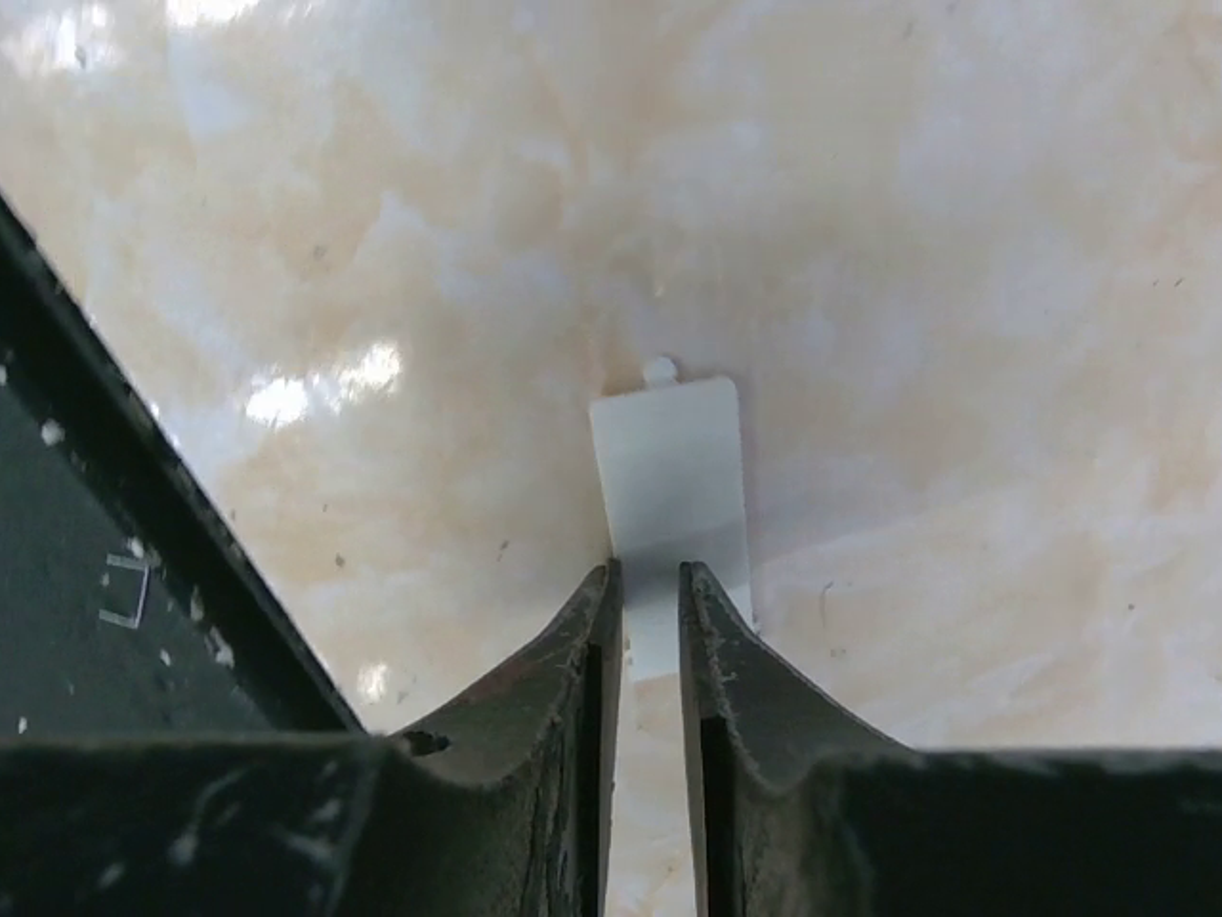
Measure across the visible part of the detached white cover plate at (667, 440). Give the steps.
True span ≈ 2.4 cm
Edge pixels: (612, 539), (742, 519)
Span in the image = √((742 - 612)² + (539 - 519)²) = 132 px
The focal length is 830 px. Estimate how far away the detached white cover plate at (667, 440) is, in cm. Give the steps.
Depth = focal length · true span / span in the image = 830 · 2.4 / 132 = 15.1 cm
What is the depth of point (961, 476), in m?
0.15
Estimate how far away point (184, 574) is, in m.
0.13
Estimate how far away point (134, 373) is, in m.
0.12
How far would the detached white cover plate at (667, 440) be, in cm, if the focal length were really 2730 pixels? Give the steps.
Depth = focal length · true span / span in the image = 2730 · 2.4 / 132 = 49.6 cm
